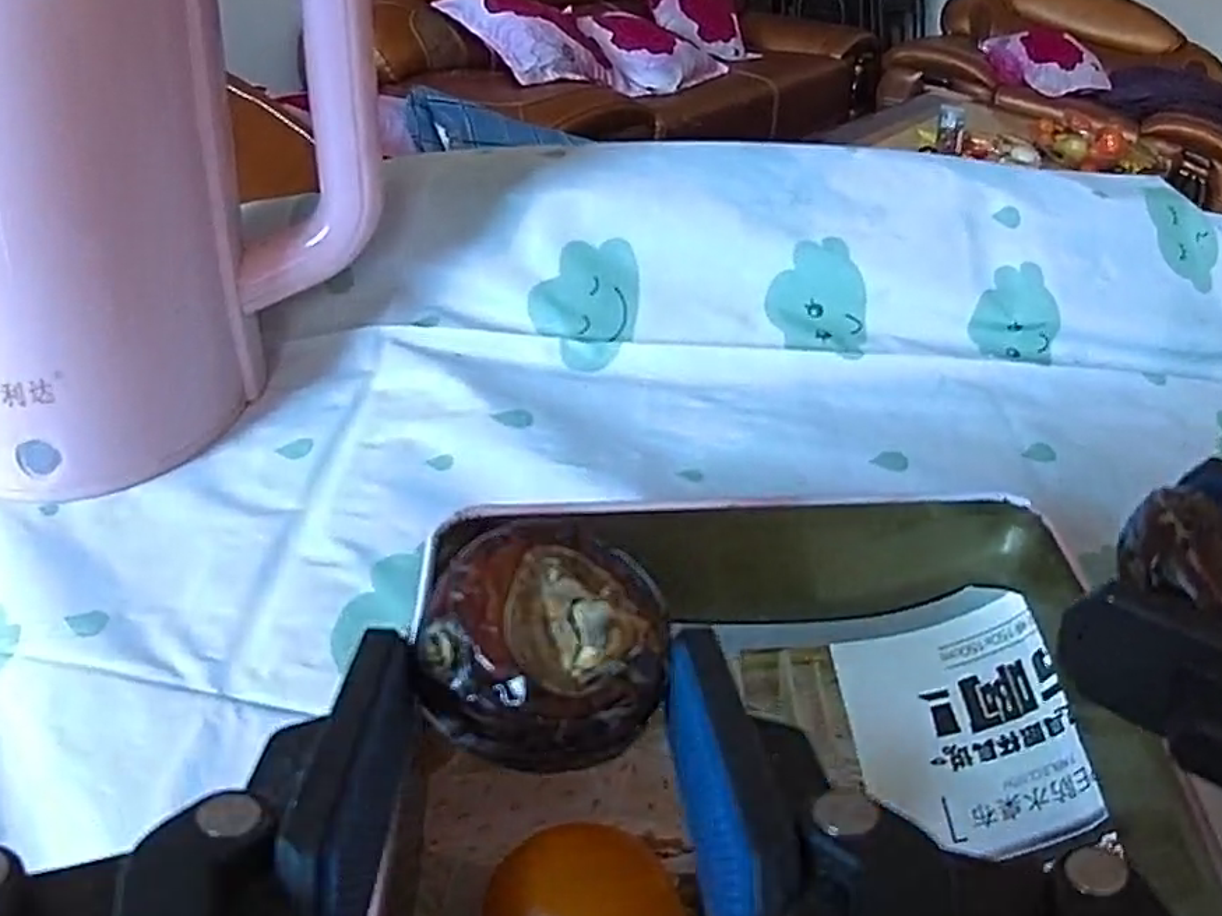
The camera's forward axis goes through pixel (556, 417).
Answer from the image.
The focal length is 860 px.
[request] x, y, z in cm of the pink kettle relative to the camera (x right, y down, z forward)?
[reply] (-14.6, -4.9, 24.6)
